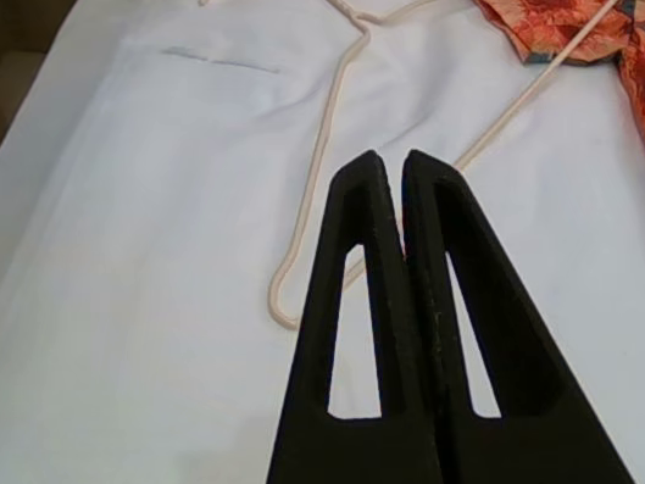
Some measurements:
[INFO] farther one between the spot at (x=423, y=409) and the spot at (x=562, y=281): the spot at (x=562, y=281)
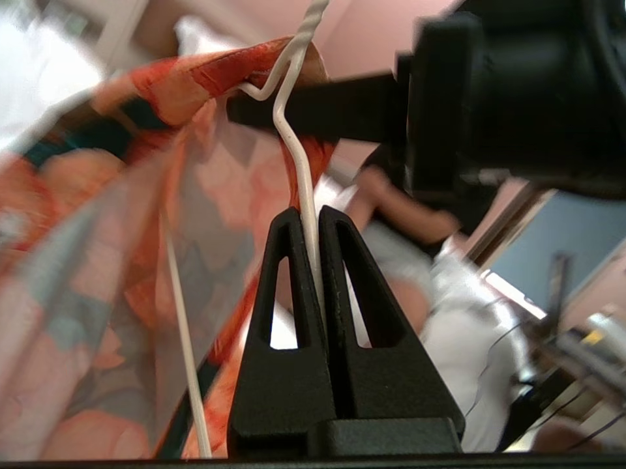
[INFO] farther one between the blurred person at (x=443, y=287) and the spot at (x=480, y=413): the blurred person at (x=443, y=287)
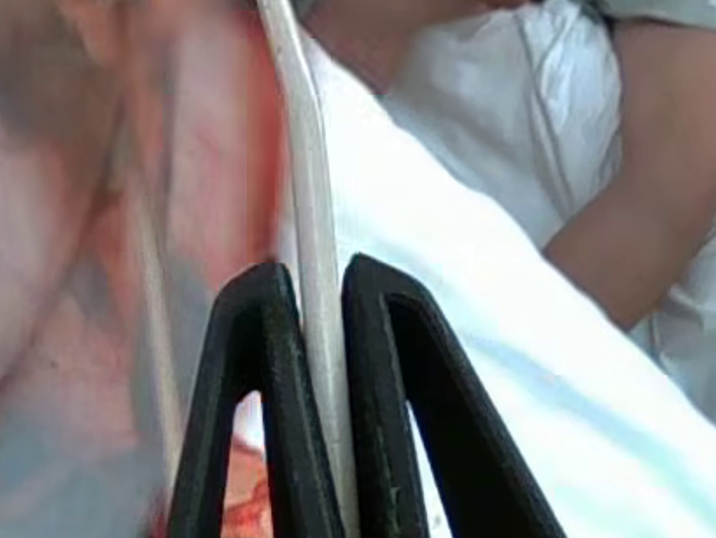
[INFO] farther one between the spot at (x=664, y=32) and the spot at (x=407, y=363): the spot at (x=664, y=32)
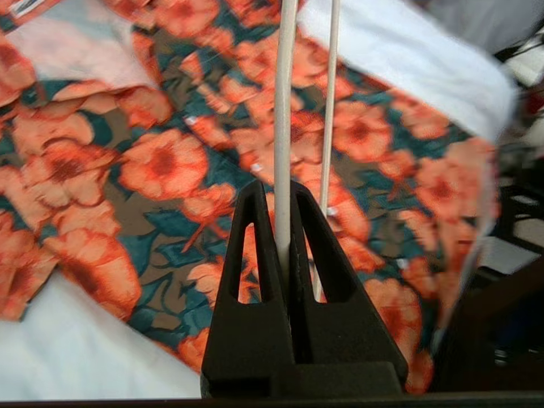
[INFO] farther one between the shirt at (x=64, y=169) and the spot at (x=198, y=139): the spot at (x=198, y=139)
